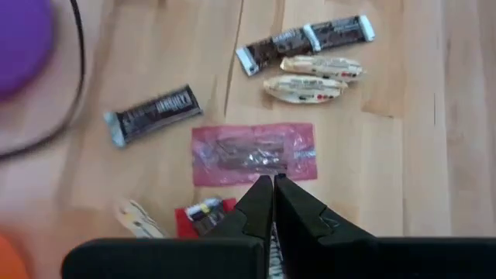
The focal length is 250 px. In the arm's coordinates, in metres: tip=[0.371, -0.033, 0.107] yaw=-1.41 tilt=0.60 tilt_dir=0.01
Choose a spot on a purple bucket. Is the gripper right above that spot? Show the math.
Purple bucket: at (26, 16)
Spot straight below the gripper: (249, 195)
Error right in the image ≈ -0.182 m
Error up in the image ≈ 0.139 m
Image right, in the arm's axes = (cos(yaw), sin(yaw)) = (cos(-1.41), sin(-1.41)) = (0.160, -0.987)
Image up, in the arm's axes = (-sin(yaw), cos(yaw)) = (0.987, 0.160)
Move = error right × image right + error up × image up = -0.182 × (0.160, -0.987) + 0.139 × (0.987, 0.160) = (0.108, 0.202) m
New position = tip + move = (0.371, -0.033) + (0.108, 0.202) = (0.479, 0.169) m
Distance to move = √(0.108² + 0.202²) = 0.229 m
Lined up (within 0.02 m)? 0.229 ≥ 0.02, so no
